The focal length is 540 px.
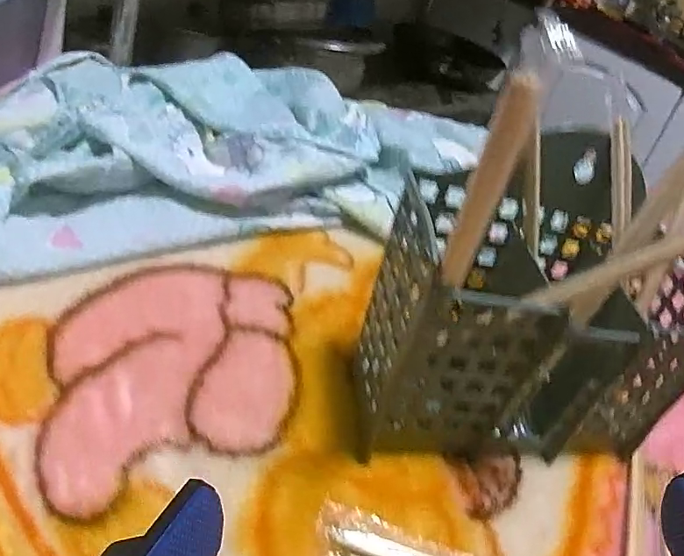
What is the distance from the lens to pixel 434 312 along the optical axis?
198 millimetres

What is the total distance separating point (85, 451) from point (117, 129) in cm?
23.2

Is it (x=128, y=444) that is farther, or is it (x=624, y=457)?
(x=624, y=457)

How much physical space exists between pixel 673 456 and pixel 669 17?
5.514 ft

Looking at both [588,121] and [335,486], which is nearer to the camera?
[335,486]

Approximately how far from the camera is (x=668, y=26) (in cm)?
141.3

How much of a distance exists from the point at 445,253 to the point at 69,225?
264 millimetres

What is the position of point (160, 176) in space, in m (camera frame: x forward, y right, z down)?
(0.361, -0.128, -0.072)

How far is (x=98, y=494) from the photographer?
8.06 inches

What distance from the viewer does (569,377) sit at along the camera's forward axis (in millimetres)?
238

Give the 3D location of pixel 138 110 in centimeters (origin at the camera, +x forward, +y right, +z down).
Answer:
(40.1, -16.7, -13.6)

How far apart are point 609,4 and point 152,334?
187.7 cm

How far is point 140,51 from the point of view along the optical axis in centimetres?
86.9

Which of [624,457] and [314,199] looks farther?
[314,199]

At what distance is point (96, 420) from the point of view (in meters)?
0.232

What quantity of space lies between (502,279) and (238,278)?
6.38 inches

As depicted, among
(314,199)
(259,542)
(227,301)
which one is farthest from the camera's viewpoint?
(314,199)

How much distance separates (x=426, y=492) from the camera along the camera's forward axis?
0.794 feet

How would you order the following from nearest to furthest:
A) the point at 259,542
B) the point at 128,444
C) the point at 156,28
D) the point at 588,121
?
the point at 259,542
the point at 128,444
the point at 156,28
the point at 588,121

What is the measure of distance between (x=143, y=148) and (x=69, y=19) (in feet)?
2.140

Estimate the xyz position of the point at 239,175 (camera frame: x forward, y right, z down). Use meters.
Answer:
(0.385, -0.075, -0.074)

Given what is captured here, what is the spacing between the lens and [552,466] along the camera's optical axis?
0.883 ft

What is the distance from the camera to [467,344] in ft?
0.689
